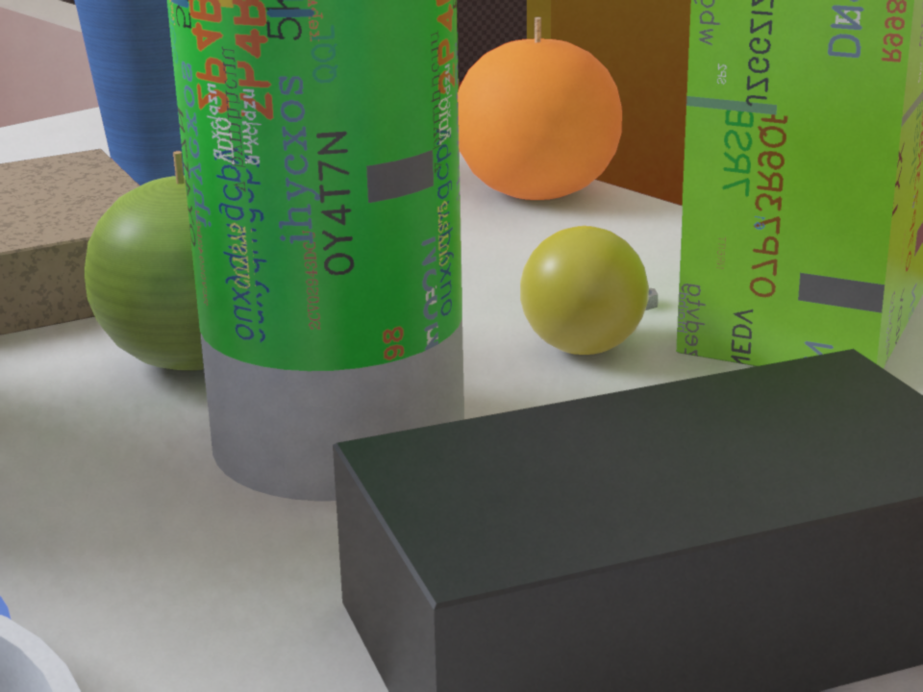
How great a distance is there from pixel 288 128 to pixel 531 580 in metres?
0.14

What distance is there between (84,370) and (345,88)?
0.18m

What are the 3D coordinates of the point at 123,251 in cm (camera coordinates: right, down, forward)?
(-10.5, -2.9, 46.5)

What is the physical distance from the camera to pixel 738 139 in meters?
0.46

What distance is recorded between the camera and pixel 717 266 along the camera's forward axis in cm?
48.4

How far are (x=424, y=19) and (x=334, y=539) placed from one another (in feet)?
0.45

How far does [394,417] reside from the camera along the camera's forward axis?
412 mm

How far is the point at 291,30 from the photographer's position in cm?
36.3

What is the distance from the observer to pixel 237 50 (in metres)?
0.37

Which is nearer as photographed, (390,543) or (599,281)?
(390,543)

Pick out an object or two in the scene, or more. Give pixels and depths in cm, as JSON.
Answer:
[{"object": "ball", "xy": [584, 289], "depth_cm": 47.7}]

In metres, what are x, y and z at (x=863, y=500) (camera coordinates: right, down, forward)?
(0.086, 0.033, 0.322)

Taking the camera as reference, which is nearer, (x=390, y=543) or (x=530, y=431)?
(x=390, y=543)

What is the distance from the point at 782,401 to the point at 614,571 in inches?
3.43

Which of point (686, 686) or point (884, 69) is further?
point (884, 69)

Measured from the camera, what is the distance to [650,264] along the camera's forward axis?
1.897ft

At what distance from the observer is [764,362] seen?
489 millimetres

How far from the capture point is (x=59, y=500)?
0.42 m
